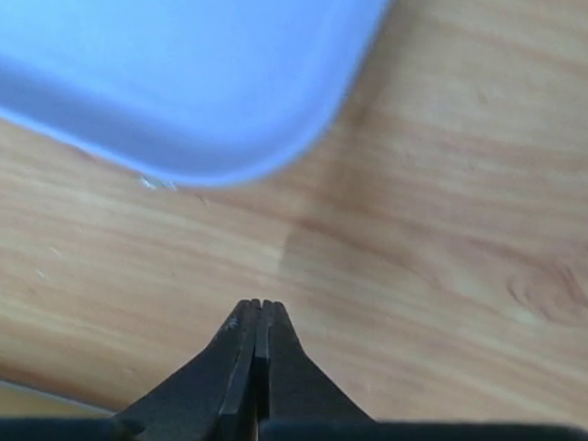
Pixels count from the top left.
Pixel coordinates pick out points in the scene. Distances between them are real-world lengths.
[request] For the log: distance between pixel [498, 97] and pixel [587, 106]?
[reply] Around 2.1cm.
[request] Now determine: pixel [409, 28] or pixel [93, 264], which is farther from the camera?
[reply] Pixel [93, 264].
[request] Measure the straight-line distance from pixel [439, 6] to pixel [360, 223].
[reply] Around 5.6cm.
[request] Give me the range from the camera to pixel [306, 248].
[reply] Around 16.6cm.
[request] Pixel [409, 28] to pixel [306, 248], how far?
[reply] Around 6.2cm.
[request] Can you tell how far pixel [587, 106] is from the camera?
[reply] Around 14.4cm.
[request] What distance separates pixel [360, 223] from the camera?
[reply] Around 16.1cm.
